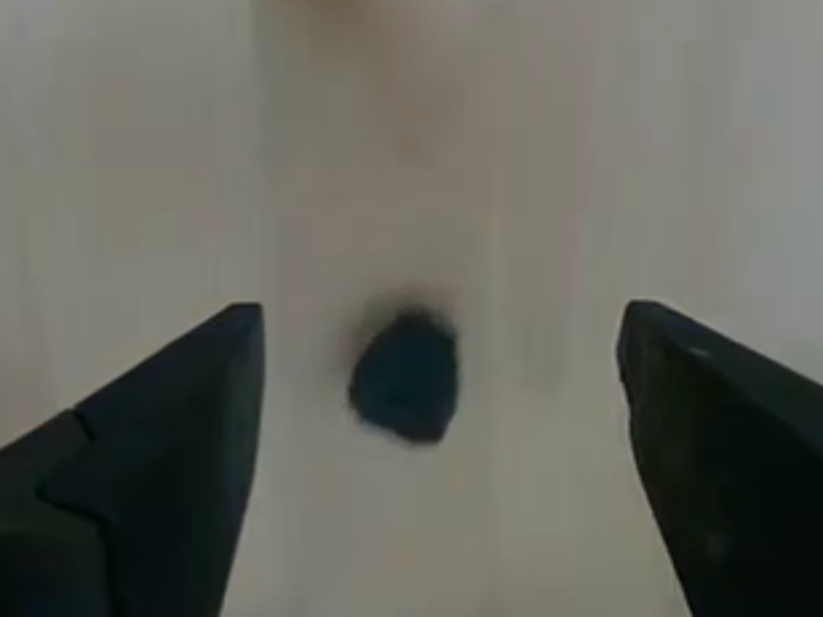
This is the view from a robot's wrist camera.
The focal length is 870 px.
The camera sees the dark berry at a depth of 182 mm.
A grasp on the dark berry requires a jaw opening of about 23 mm.
